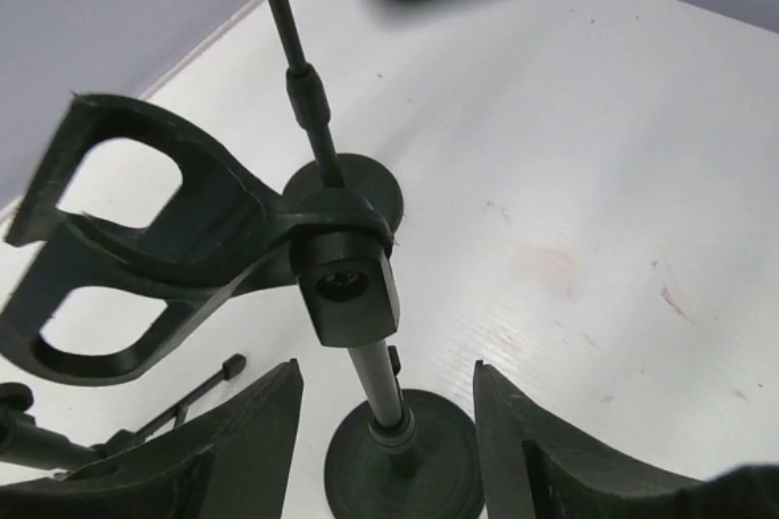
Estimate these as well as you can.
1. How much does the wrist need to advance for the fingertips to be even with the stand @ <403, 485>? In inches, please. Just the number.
2.2
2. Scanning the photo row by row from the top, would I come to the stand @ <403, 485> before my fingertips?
no
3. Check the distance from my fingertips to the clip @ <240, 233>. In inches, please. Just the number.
2.4
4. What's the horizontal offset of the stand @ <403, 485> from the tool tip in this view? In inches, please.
0.1 right
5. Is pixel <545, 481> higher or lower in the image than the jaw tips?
lower
